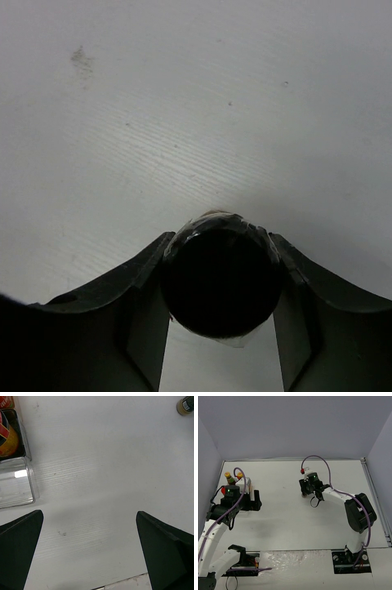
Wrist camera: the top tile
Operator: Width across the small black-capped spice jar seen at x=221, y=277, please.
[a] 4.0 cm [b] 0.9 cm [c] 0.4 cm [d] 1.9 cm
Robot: [a]
